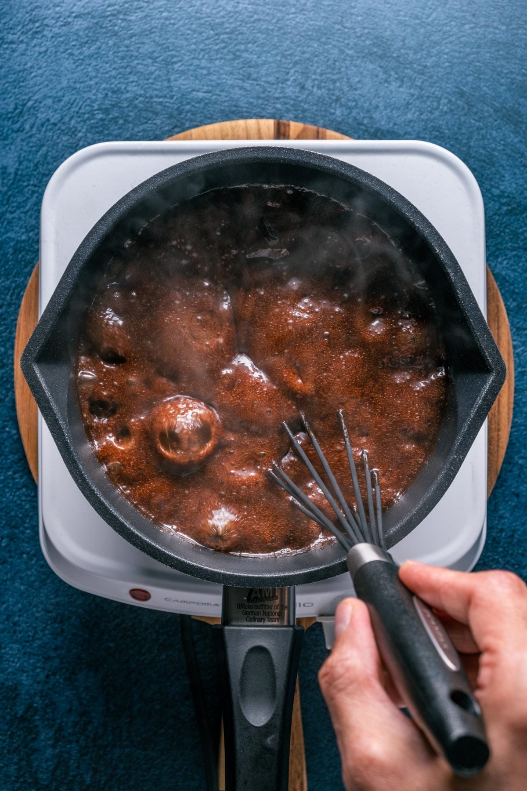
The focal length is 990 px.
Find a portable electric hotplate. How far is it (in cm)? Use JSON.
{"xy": [58, 488], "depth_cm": 47.4}
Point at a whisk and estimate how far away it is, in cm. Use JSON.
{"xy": [395, 612], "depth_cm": 34.9}
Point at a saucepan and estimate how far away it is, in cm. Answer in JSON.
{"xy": [263, 578], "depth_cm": 40.1}
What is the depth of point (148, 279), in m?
0.44
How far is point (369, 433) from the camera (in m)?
0.44
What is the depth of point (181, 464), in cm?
42.9
